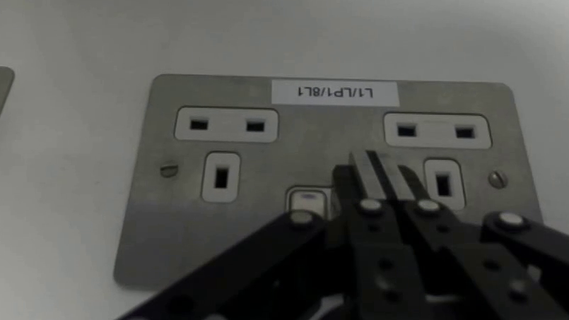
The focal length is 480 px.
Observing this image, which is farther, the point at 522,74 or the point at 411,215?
the point at 522,74

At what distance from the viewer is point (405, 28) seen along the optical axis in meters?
0.210

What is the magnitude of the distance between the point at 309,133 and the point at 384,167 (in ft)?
0.134

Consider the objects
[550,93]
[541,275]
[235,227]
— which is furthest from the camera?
[550,93]

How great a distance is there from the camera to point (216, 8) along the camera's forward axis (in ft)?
0.707

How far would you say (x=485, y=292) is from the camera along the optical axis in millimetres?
91

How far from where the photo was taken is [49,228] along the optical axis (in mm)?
173

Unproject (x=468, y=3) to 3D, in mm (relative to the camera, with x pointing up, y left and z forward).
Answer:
(71, -84, 216)

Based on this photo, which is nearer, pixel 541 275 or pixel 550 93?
pixel 541 275

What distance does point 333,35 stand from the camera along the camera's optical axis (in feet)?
0.684

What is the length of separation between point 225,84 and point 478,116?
0.102 meters

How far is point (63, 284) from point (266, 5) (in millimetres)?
140

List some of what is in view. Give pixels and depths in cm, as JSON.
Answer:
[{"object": "metal double socket plate", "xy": [198, 237], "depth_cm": 17.0}]

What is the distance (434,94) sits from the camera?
0.639 ft

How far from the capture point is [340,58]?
20.3cm

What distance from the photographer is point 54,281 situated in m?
0.165

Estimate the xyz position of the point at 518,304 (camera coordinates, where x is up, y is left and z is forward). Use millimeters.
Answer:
(-25, -41, 88)

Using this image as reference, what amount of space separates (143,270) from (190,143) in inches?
1.95
